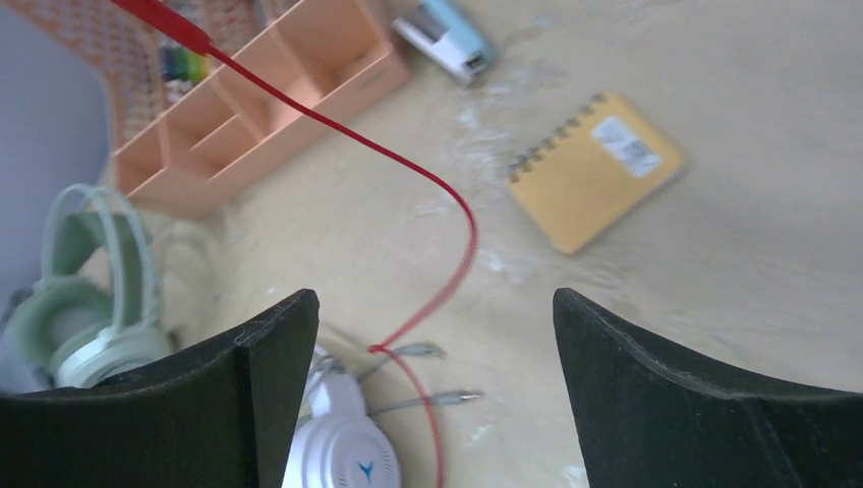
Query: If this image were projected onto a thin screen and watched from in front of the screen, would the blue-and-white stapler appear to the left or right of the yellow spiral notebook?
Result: Left
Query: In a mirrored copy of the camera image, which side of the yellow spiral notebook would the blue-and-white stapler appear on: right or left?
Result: Right
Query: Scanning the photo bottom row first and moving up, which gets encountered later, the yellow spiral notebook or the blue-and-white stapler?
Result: The blue-and-white stapler
